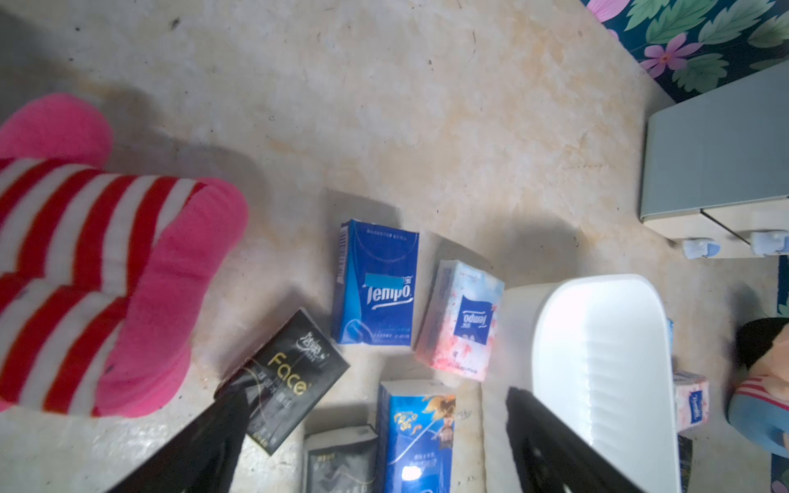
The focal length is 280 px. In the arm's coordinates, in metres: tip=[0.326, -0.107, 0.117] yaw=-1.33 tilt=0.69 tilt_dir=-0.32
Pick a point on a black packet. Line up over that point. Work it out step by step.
Black packet: at (294, 368)
Spot straight below the gripper: (329, 349)
Error right in the image ~ -0.020 m
Error up in the image ~ -0.007 m
Image right, in the arm's axes = (cos(yaw), sin(yaw)) = (cos(-1.33), sin(-1.33)) = (0.238, -0.971)
Image up, in the arm's axes = (-sin(yaw), cos(yaw)) = (0.971, 0.238)
Move = error right * image right + error up * image up = -0.020 * (0.238, -0.971) + (-0.007) * (0.971, 0.238) = (-0.012, 0.018) m
Goal = tip + move = (0.326, -0.107) + (-0.012, 0.018) = (0.314, -0.089) m
Length of the move = sqrt((-0.012)**2 + 0.018**2) = 0.022 m
Lined up before moving (within 0.02 m)? 0.022 >= 0.02, so no
